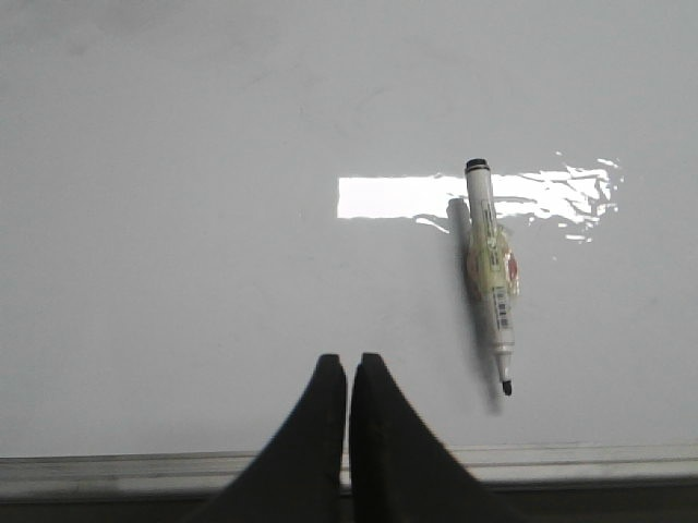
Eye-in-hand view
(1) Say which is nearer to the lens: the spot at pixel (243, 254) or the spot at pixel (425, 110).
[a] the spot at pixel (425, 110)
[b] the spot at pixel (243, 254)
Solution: [b] the spot at pixel (243, 254)
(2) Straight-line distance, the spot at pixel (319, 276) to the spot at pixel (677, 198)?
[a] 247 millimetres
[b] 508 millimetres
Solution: [a] 247 millimetres
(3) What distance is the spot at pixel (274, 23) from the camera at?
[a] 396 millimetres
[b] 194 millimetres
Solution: [a] 396 millimetres
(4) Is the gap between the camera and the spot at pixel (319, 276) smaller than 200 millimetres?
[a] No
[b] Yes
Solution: [a] No
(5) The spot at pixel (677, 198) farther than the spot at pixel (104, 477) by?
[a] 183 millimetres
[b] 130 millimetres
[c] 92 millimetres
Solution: [c] 92 millimetres
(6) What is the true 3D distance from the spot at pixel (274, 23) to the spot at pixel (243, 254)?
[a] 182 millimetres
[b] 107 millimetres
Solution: [a] 182 millimetres
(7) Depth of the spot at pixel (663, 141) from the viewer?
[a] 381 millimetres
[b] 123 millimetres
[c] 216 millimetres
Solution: [a] 381 millimetres
